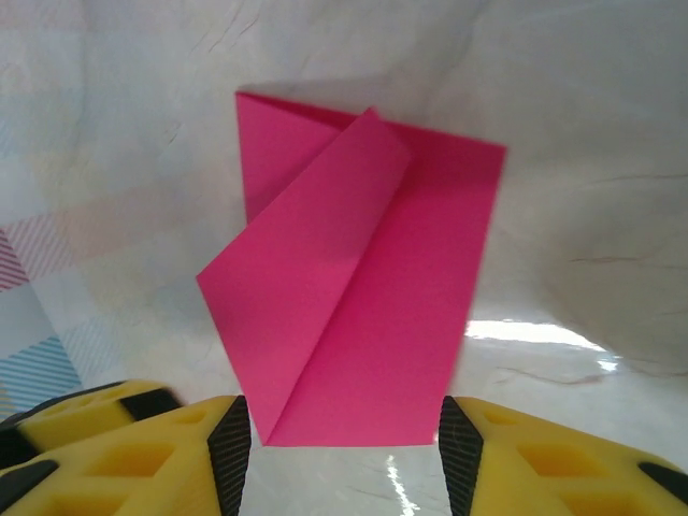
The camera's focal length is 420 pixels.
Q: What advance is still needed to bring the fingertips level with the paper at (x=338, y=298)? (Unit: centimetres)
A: That'd be 5.3 centimetres.
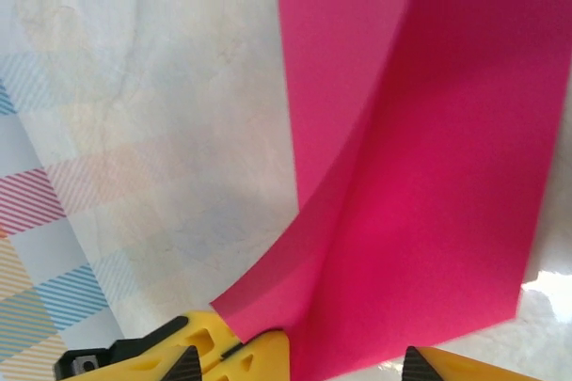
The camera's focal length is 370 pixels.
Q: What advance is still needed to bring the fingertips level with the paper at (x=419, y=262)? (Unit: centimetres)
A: That'd be 4.5 centimetres.
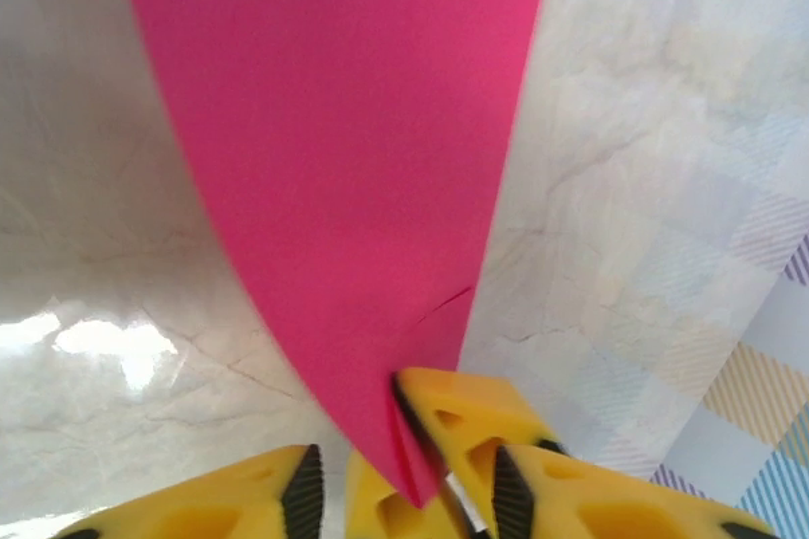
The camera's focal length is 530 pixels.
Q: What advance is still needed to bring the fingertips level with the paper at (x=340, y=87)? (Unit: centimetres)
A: That'd be 5.0 centimetres.
